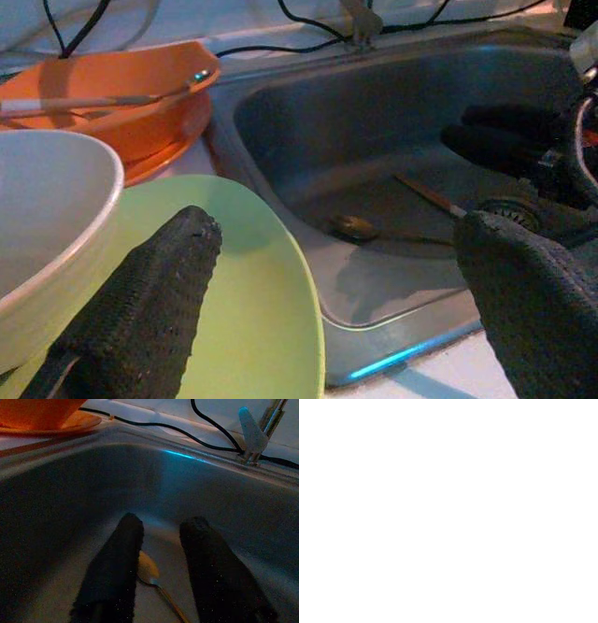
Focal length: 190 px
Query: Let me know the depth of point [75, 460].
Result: About 0.237 m.
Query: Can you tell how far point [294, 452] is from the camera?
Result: 0.343 m from the camera.
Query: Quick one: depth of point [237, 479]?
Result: Roughly 0.307 m.
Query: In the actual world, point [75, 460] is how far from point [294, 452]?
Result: 0.380 m or so.
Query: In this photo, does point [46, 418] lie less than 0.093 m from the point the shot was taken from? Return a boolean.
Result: False
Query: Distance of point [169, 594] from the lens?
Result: Depth: 0.294 m.
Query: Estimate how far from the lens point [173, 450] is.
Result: 0.322 m.
